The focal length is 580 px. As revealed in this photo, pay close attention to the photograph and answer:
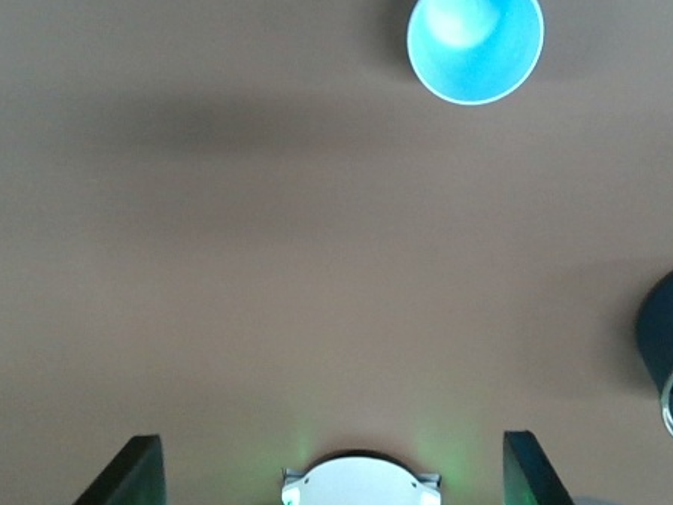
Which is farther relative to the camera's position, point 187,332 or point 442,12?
point 187,332

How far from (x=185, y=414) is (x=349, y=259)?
0.289 metres

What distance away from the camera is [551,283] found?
50.7 centimetres

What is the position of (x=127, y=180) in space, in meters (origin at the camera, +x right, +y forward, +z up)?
(-0.173, 0.489, 0.061)

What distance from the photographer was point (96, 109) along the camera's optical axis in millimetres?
455

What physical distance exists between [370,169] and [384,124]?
0.040 meters

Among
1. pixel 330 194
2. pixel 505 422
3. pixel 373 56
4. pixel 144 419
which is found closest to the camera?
pixel 373 56

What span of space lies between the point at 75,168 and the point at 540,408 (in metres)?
0.504

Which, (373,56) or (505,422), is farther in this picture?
(505,422)

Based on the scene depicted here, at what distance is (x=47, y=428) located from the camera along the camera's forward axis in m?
0.696

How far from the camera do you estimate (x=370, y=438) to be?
654 mm

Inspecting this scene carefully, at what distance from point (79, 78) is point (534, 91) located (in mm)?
341

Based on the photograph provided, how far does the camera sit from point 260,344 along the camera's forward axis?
585 mm

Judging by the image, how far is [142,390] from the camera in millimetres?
642

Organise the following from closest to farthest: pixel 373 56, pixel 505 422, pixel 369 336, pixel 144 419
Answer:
pixel 373 56 → pixel 369 336 → pixel 505 422 → pixel 144 419

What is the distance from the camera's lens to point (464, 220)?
0.479 meters

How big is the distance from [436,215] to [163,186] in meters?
0.229

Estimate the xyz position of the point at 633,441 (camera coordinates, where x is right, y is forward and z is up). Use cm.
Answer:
(32.7, 62.1, -20.8)

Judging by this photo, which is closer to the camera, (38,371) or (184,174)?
(184,174)

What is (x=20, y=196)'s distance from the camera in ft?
1.672

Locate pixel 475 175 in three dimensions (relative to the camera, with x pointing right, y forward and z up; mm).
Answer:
(111, 454, 62)

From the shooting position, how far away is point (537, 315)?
20.87 inches

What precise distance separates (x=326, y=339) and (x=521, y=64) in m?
0.329
